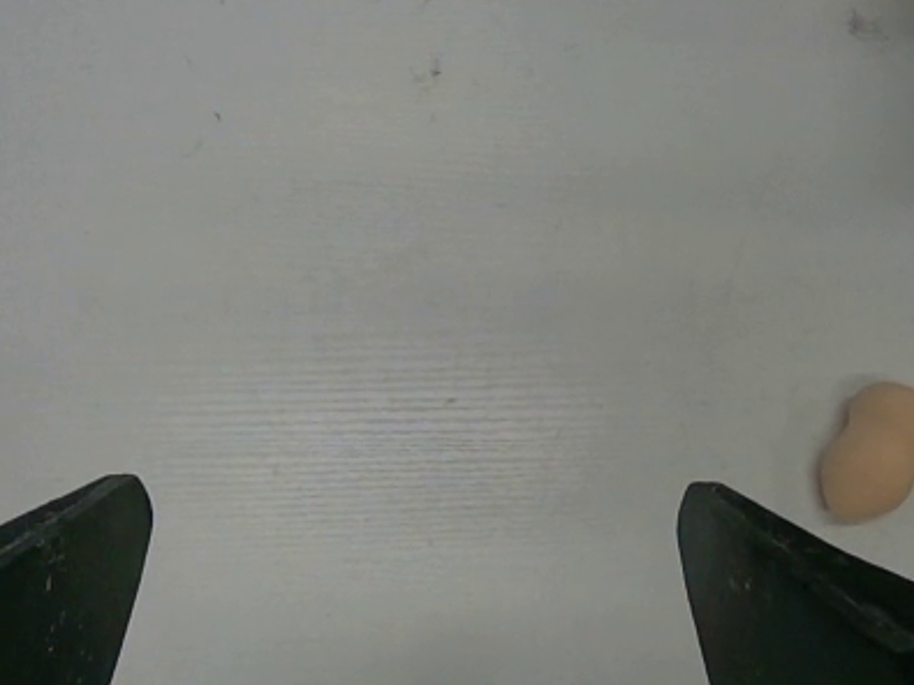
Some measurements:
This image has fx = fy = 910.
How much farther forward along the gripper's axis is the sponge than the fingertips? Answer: 11.7 cm
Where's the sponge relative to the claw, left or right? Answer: right
